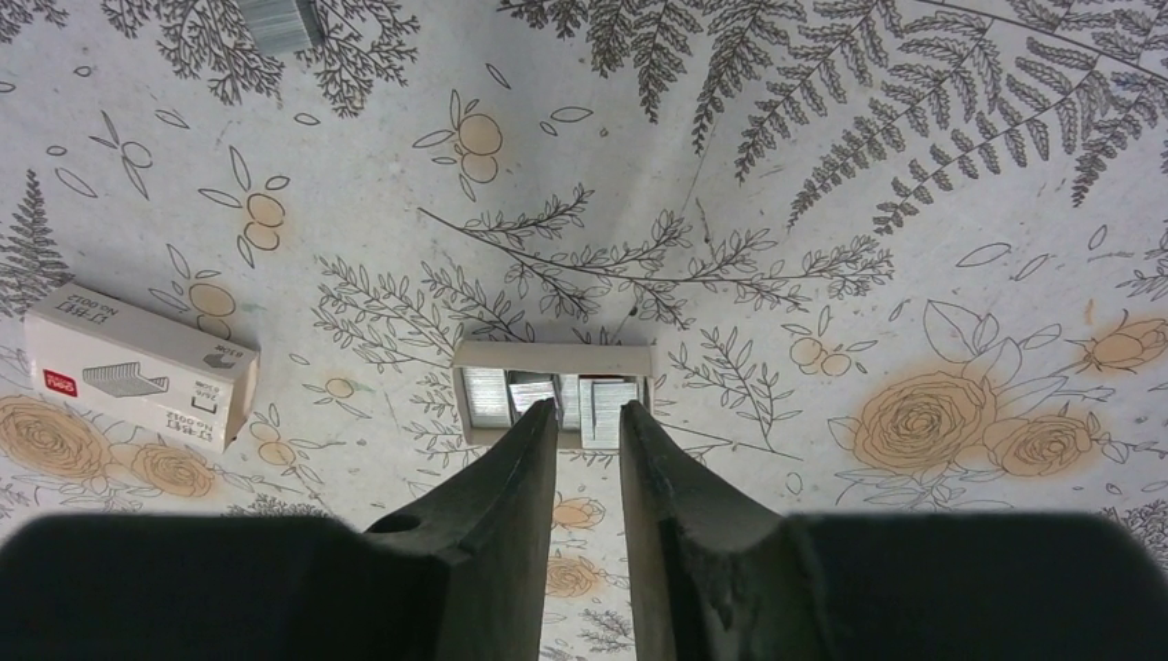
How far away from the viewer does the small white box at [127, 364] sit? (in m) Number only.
0.163
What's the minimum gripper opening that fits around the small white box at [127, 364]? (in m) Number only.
0.033
